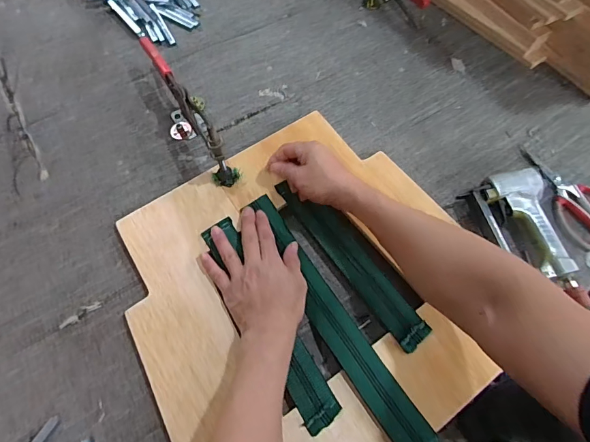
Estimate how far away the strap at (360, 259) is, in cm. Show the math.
Edges: (284, 181), (417, 345)
Physical span: about 30.5 cm
Span in the image = sqrt((417 - 284)^2 + (345 - 181)^2) = 211 px
Focal length: about 390 px
Depth = focal length * physical span / span in the image = 390 * 30.5 / 211 = 56.4 cm
